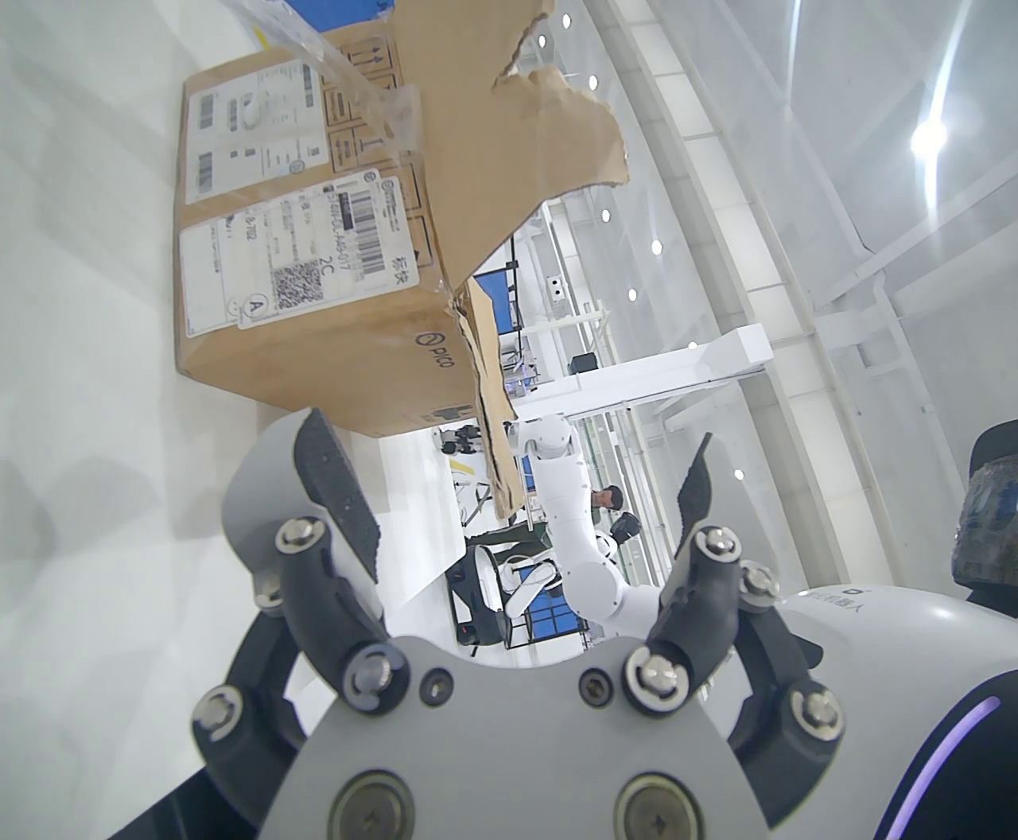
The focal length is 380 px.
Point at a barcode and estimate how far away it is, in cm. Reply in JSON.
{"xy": [295, 284], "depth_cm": 21.1}
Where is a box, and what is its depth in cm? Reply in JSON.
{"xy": [327, 261], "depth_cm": 21.3}
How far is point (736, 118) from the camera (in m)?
4.779
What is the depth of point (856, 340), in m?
4.253
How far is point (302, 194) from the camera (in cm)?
22.1
